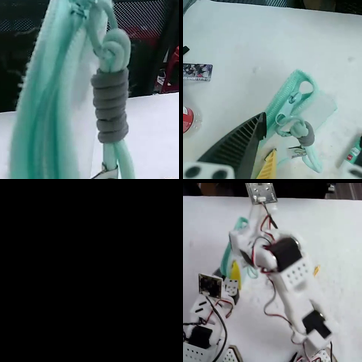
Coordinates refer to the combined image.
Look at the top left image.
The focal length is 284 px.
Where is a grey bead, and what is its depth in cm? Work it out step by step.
Location: (110, 106)
Opposite edges: (109, 73), (111, 142)
Apparent span = √((111 - 109)² + (142 - 73)²) = 69 px
Physical span ≈ 3.2 cm
Depth = focal length · physical span / apparent span = 284 · 3.2 / 69 = 13.2 cm
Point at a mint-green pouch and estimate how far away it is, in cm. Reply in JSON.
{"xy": [46, 169], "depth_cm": 9.3}
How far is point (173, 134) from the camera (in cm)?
42.7
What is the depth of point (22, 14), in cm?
48.5
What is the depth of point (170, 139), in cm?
41.8
